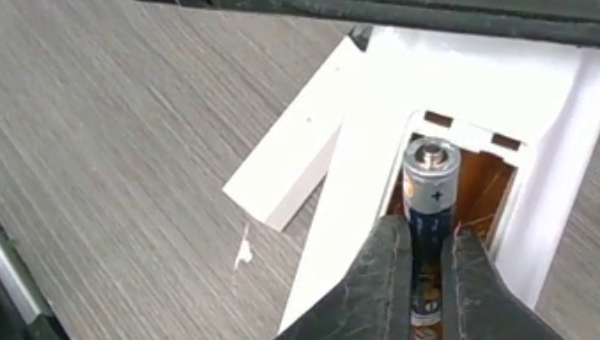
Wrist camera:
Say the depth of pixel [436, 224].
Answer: 130 mm
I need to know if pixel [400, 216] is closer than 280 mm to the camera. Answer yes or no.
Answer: Yes
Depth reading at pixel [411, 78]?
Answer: 143 mm
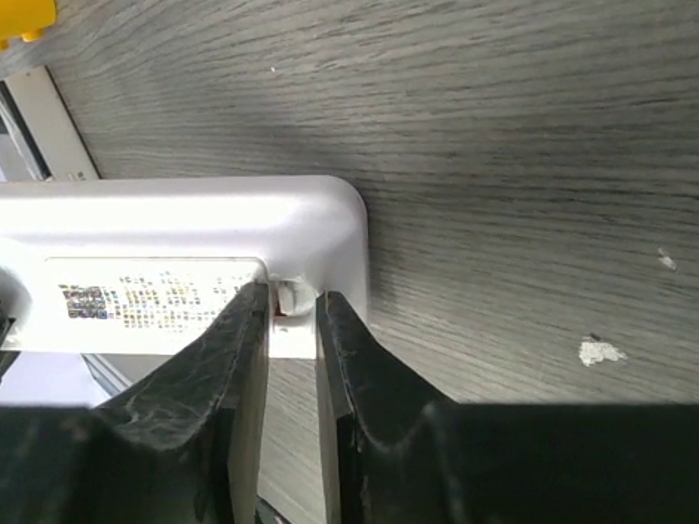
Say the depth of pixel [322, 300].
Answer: 134 mm
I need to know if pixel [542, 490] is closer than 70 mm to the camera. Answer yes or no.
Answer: Yes
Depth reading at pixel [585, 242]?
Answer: 112 mm
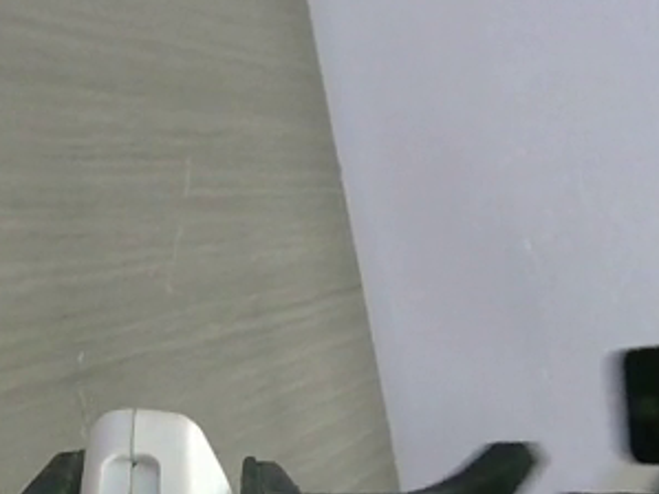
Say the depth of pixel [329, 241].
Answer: 773 mm
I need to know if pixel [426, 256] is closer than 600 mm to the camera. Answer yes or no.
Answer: No
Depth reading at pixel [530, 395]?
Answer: 782 mm
